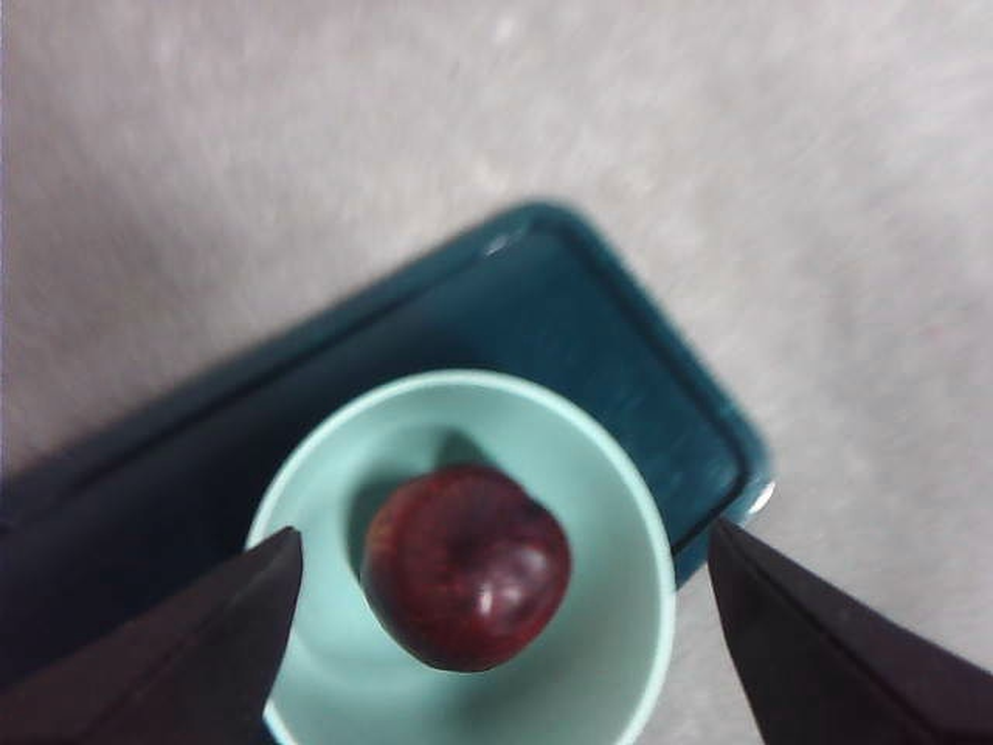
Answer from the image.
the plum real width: 59 mm
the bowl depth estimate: 227 mm
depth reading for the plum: 200 mm
